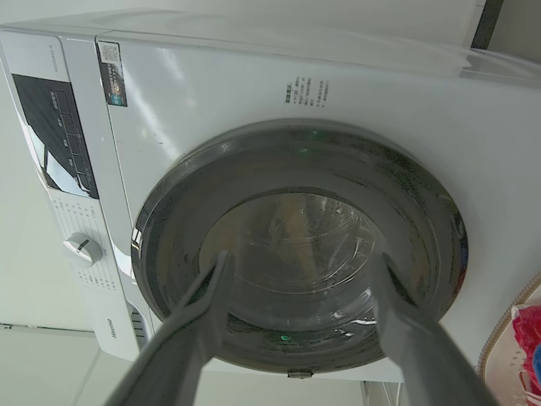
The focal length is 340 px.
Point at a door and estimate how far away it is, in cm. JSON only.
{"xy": [304, 170], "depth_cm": 40.0}
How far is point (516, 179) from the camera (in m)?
0.45
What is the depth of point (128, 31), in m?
0.39
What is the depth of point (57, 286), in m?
1.38
